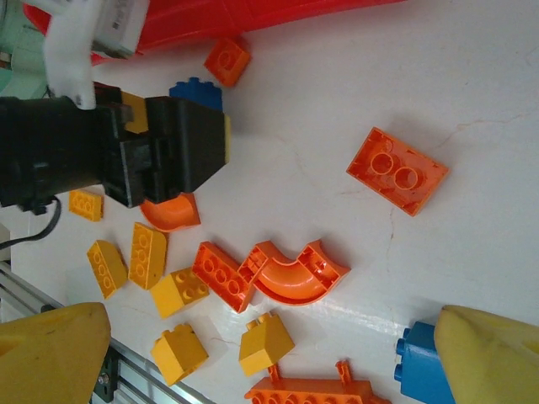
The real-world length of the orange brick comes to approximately 2 in.
